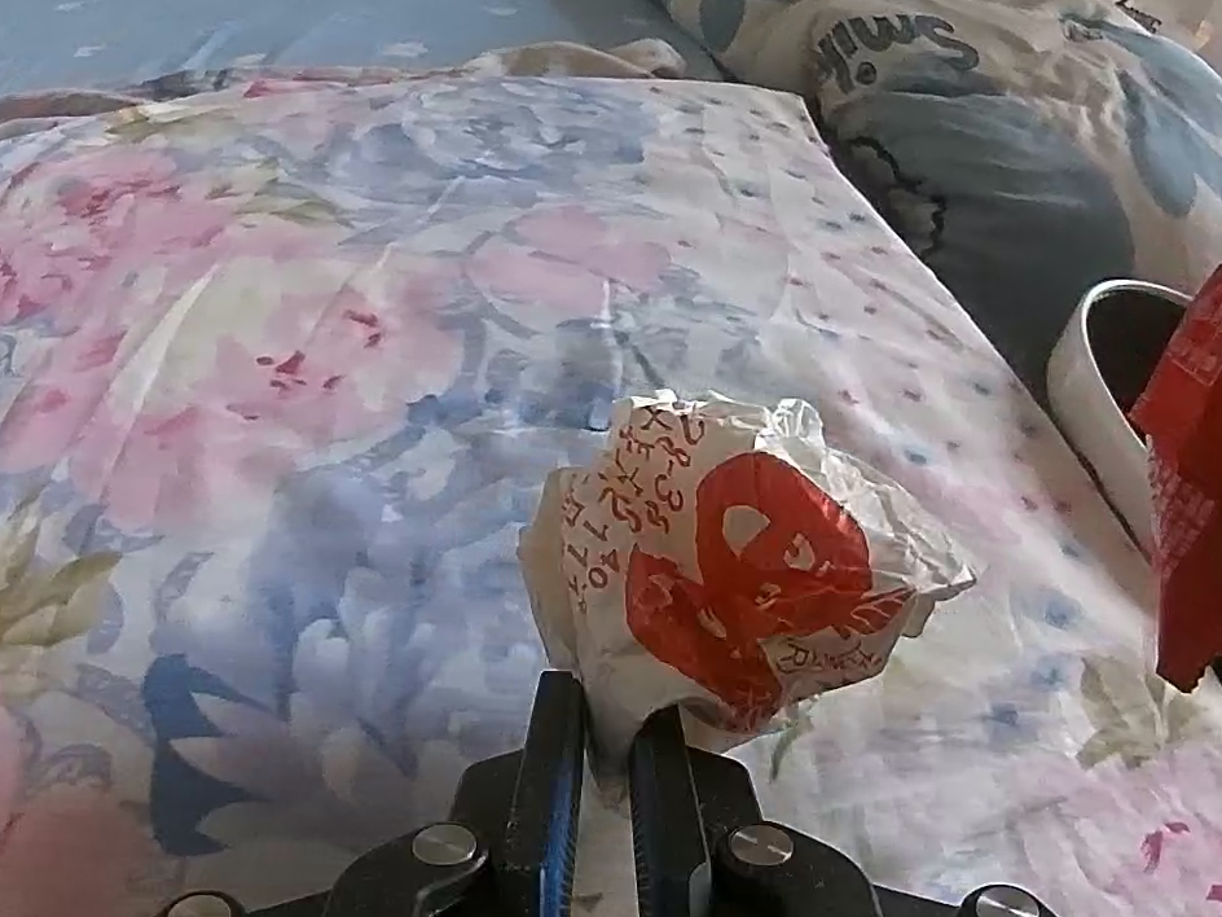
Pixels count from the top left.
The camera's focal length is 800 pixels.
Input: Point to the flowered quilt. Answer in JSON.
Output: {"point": [117, 418]}
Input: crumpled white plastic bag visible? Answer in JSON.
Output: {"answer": true}
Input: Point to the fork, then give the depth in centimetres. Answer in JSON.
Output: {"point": null, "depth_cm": null}
